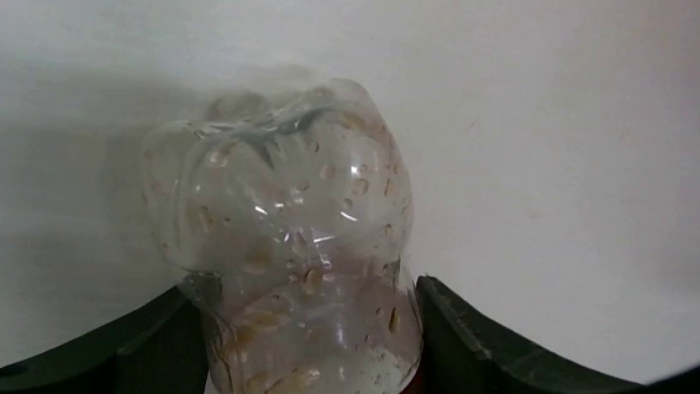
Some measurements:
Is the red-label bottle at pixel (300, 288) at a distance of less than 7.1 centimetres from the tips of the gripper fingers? Yes.
